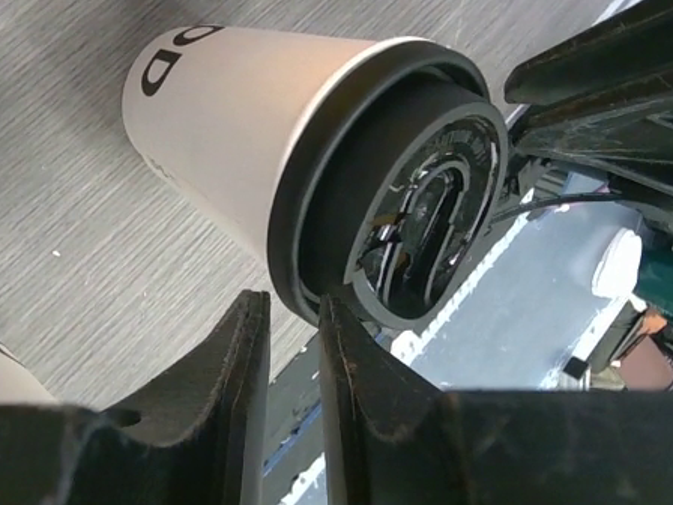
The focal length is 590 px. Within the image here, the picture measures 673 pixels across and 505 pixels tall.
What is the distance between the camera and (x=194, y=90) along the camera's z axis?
0.181 meters

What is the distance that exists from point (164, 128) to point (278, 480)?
0.301 metres

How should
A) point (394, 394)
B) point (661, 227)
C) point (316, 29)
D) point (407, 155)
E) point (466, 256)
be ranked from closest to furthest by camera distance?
point (394, 394) → point (407, 155) → point (466, 256) → point (316, 29) → point (661, 227)

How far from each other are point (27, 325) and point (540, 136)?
7.97 inches

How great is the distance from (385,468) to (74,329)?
0.763 feet

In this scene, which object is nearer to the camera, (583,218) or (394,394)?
(394,394)

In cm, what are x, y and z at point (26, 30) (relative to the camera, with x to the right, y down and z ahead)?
(-10.3, -7.3, 18.6)

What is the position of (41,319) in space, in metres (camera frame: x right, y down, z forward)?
(-0.120, 0.027, 0.235)

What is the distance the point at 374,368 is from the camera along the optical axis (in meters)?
0.094

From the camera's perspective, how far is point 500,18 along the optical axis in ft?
1.260

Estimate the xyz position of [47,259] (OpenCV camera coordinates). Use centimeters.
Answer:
(-11.4, 0.3, 22.6)

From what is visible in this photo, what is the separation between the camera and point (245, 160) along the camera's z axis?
6.07 inches

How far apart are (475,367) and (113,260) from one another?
0.439 meters

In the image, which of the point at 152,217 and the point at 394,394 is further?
the point at 152,217

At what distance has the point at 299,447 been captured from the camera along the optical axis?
0.419 m

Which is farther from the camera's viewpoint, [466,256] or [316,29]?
[316,29]

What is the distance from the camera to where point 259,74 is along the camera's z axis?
0.164 metres

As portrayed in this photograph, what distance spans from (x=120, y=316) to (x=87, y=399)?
43 mm

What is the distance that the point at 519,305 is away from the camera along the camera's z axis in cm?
62.1

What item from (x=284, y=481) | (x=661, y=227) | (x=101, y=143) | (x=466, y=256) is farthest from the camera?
(x=661, y=227)

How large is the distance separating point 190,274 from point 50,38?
0.126 m

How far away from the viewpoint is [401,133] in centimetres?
14.2

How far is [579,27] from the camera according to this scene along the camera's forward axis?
0.467 m
